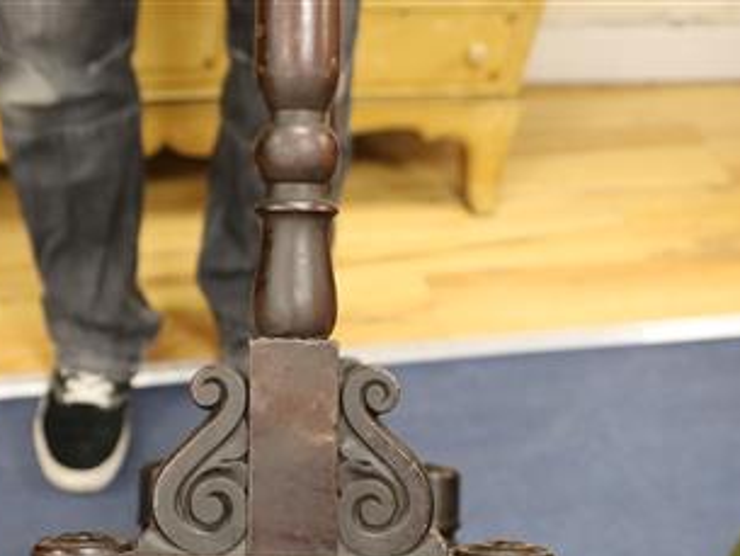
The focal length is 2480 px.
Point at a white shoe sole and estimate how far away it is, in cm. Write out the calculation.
Position in the image: (71, 474)
Edge pixels: (32, 445), (117, 472)
Size in the image = √((117 − 32)² + (472 − 445)²) = 89 px
Physical size ≈ 10.8 cm
Distance from the camera = focal length × physical size / size in the image = 2480 × 10.8 / 89 = 300.9 cm
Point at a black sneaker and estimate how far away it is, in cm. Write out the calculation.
Position in the image: (81, 430)
Edge pixels: (74, 491), (88, 372)
Size in the image = √((88 − 74)² + (491 − 372)²) = 120 px
Physical size ≈ 14.6 cm
Distance from the camera = focal length × physical size / size in the image = 2480 × 14.6 / 120 = 301.7 cm
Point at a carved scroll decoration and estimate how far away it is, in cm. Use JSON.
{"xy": [379, 474], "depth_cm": 184.9}
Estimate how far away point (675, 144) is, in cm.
386.2
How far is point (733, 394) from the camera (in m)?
3.31
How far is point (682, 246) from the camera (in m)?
3.60
